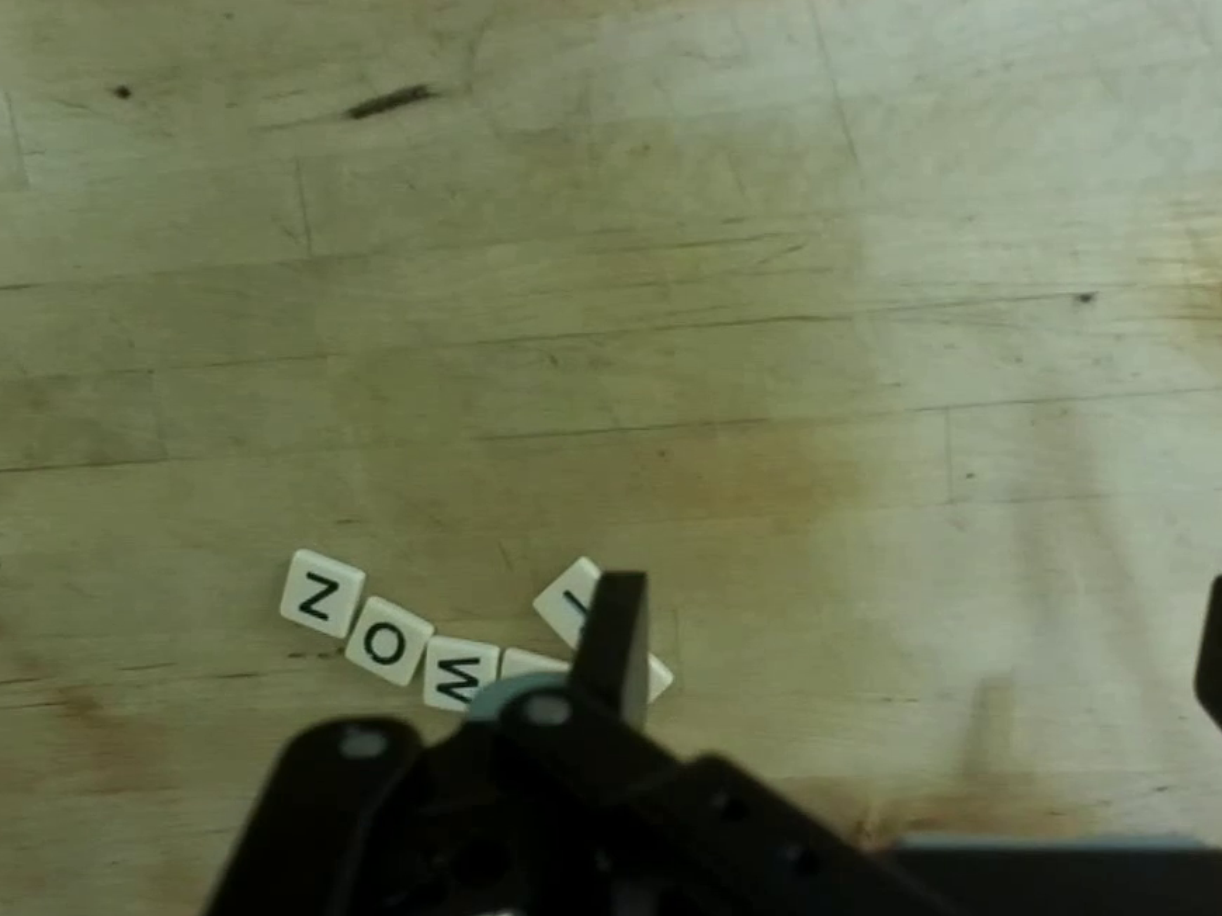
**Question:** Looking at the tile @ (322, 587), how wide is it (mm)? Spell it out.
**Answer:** nineteen millimetres

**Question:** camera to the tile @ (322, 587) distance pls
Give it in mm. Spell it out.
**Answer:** two hundred sixty-five millimetres

